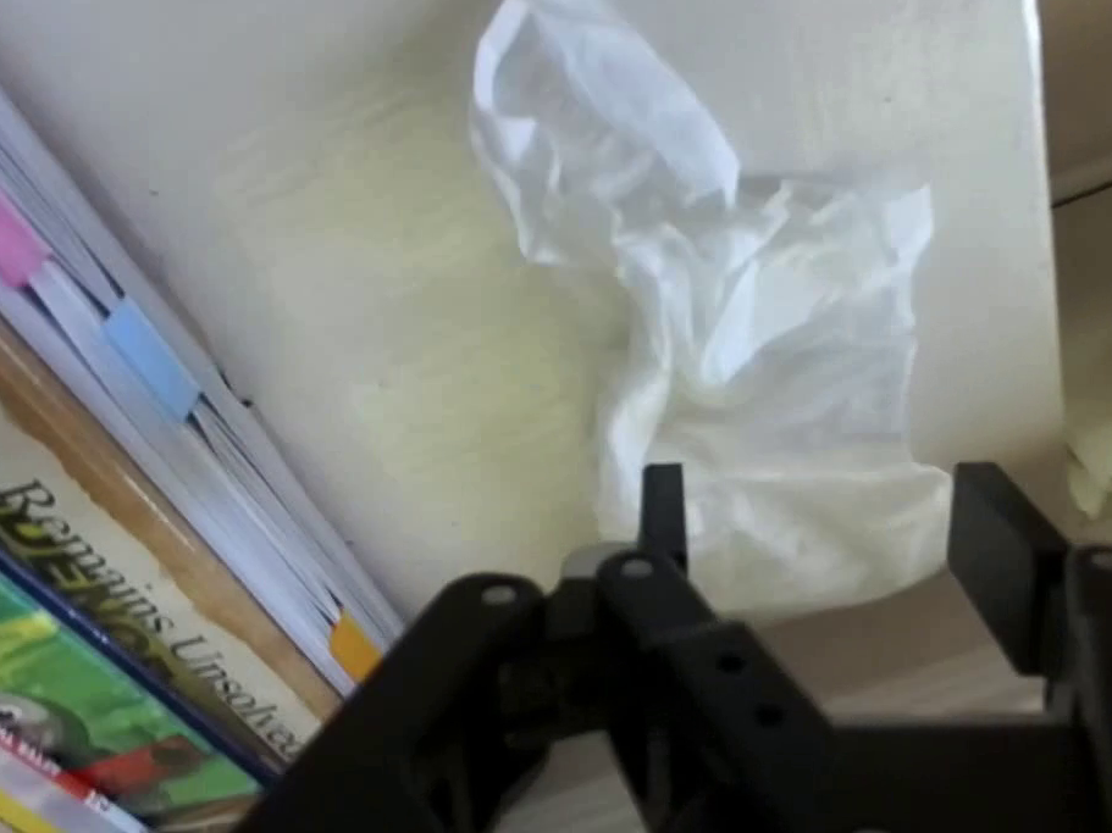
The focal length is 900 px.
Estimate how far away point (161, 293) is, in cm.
20.5
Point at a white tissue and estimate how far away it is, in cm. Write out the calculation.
Location: (735, 273)
Endpoints: (585, 319), (931, 206)
Span in pixels = sqrt((931 - 585)**2 + (319 - 206)**2) = 364 px
True span ~ 9.0 cm
Depth = focal length * true span / span in pixels = 900 * 9.0 / 364 = 22.3 cm
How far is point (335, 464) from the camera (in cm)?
24.2
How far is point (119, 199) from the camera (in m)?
0.190
